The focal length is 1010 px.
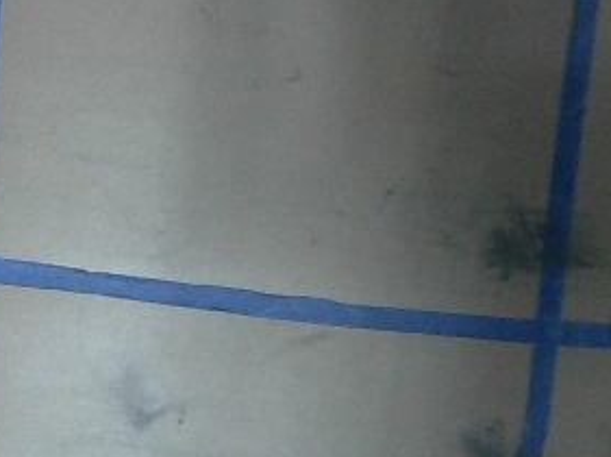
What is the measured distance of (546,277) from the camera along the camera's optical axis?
426 millimetres

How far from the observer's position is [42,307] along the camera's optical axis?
418 mm

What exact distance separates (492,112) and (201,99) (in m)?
0.120

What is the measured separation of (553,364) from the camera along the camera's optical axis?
0.429 m

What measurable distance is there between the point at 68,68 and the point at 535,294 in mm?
215

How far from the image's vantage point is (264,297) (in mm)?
422

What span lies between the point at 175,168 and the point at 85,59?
58mm

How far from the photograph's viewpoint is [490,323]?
1.400ft

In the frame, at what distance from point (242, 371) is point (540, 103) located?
0.165 metres

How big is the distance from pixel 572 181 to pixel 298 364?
136mm

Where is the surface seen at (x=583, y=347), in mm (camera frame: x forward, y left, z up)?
(429, -115, -49)

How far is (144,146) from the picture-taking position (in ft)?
1.359

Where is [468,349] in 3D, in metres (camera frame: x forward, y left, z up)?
(0.428, -0.068, -0.050)

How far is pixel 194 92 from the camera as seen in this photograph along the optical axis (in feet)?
1.356

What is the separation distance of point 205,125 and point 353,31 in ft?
0.235

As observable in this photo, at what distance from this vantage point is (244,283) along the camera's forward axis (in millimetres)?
421

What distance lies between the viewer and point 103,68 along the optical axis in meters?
0.411

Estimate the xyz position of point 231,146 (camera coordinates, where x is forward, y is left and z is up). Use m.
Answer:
(0.416, 0.031, 0.034)
